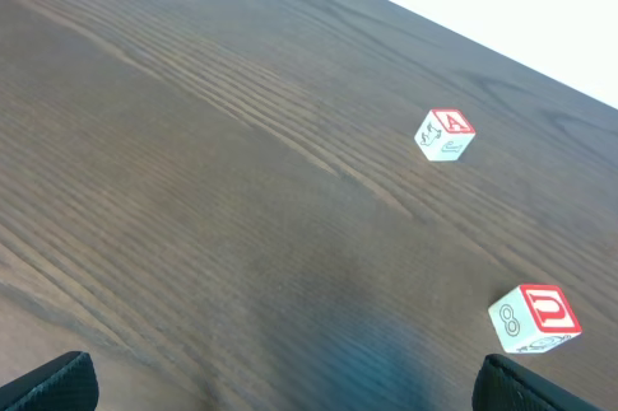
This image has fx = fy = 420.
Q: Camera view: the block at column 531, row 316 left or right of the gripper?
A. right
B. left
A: A
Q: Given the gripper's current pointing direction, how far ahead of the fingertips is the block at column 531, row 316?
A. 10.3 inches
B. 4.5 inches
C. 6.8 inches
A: B
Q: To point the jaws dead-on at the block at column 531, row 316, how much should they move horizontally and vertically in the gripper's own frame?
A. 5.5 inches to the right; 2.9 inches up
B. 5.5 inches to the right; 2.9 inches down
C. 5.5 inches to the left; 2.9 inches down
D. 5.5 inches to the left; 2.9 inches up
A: B
